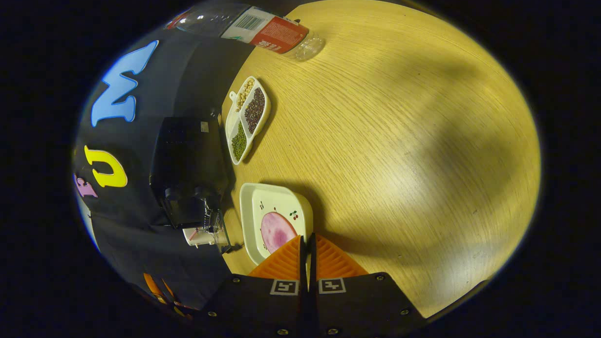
### If I'm looking through this camera, how far away is the surface at [425, 189]?
Depth: 0.080 meters.

### the depth at the surface at [243, 85]?
Its depth is about 0.260 meters.

### Let me know the depth of the surface at [231, 200].
0.354 meters.

